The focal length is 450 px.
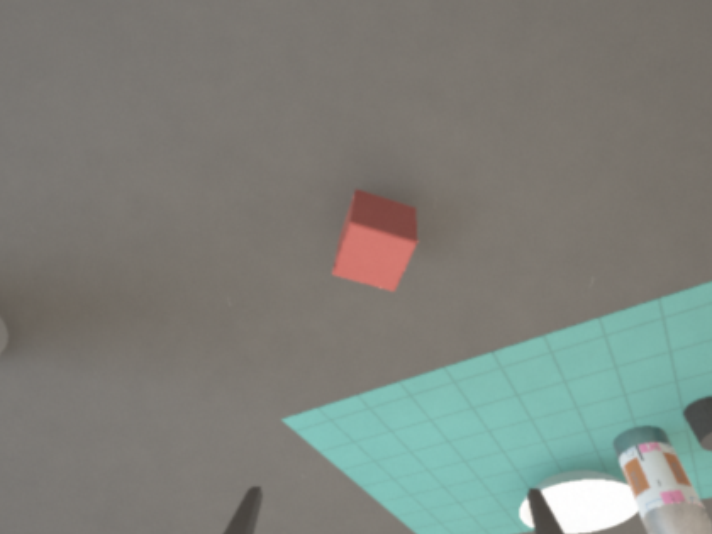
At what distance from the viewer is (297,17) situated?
191 millimetres

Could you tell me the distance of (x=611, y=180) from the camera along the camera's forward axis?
0.220 meters

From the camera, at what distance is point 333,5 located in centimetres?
18.7

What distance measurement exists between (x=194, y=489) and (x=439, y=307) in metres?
0.339

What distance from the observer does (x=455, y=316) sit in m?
0.287

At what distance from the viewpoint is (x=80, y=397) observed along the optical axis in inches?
14.66

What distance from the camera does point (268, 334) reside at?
0.311m

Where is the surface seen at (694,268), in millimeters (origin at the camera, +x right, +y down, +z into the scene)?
(201, 1, 248)

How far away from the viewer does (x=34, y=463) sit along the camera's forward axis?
1.459 feet

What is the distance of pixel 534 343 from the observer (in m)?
0.295

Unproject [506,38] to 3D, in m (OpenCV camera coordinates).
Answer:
(0.064, -0.096, 0.186)

